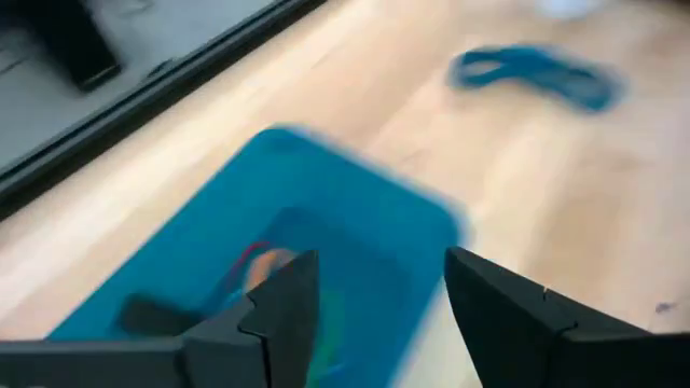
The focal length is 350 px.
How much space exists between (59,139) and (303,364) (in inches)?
10.61

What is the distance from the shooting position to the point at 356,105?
30.1cm

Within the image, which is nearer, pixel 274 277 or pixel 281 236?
pixel 274 277

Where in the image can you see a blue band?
(535, 73)

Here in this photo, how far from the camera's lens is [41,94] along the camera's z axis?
1.47 m

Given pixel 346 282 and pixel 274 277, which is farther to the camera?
pixel 346 282

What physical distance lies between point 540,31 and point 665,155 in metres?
0.18

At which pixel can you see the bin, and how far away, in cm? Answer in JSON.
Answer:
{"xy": [322, 216], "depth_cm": 24.1}

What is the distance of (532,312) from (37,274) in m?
0.27

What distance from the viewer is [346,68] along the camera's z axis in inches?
12.88

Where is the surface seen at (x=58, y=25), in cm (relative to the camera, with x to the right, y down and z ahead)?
(-112.3, -67.0, 134.3)

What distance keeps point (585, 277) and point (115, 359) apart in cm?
26.0

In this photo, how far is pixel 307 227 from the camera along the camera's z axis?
23.5 centimetres

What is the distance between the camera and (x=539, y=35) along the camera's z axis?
0.36 meters

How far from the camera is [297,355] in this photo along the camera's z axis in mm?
78

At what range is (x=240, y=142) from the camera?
0.903 feet

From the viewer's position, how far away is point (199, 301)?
20.6 centimetres

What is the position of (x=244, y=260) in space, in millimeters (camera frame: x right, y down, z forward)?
(-66, 40, 222)
